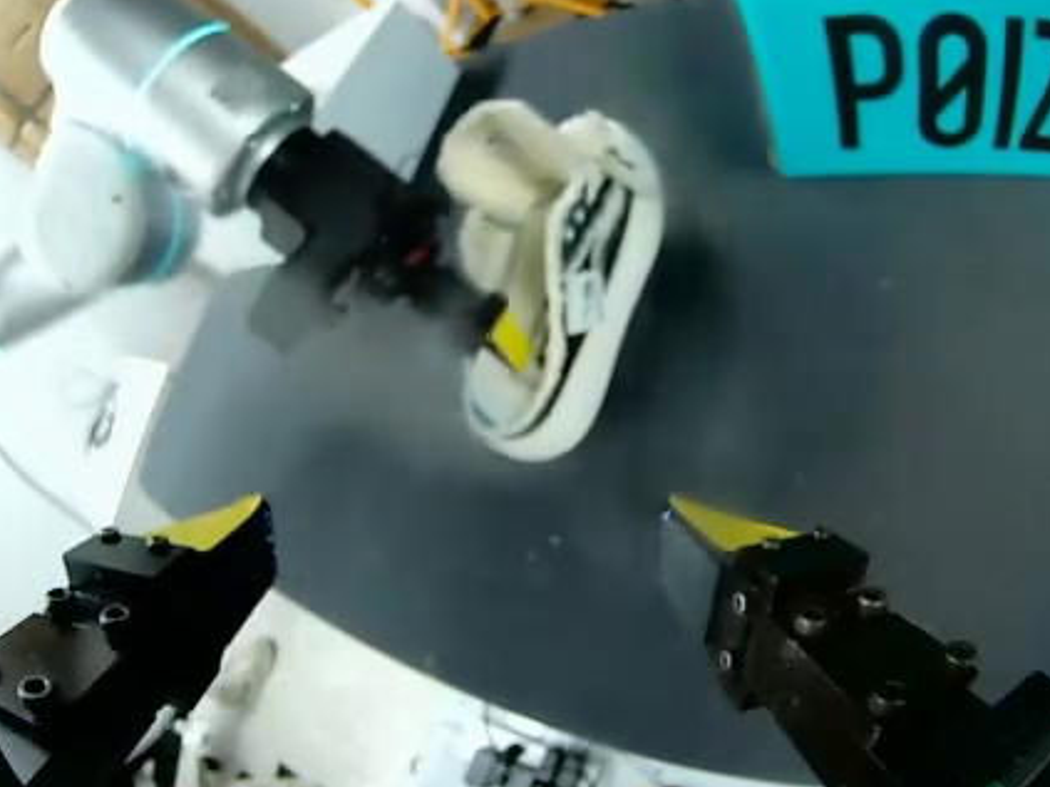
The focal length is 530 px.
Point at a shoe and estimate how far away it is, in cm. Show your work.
Location: (559, 234)
Edge pixels: (542, 116), (579, 439)
Apparent size = √((579 − 542)² + (439 − 116)²) = 325 px
True size ≈ 18.2 cm
Distance = focal length × true size / apparent size = 530 × 18.2 / 325 = 29.7 cm
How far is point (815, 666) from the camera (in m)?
0.05
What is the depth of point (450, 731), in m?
0.84
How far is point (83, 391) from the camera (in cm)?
122.7
